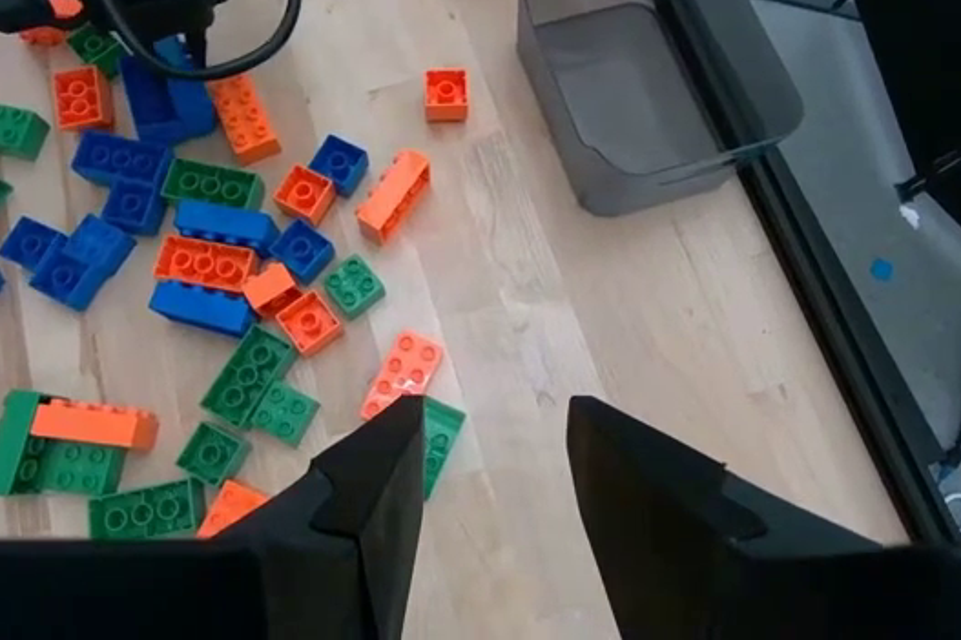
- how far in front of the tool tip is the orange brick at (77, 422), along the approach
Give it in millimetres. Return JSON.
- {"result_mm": 223}
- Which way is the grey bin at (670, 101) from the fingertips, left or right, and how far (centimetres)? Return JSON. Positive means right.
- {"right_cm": 16.5}
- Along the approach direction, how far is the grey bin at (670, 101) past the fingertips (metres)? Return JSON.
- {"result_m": 0.404}
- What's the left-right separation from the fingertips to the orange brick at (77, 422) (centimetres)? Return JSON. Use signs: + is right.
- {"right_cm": -24.3}
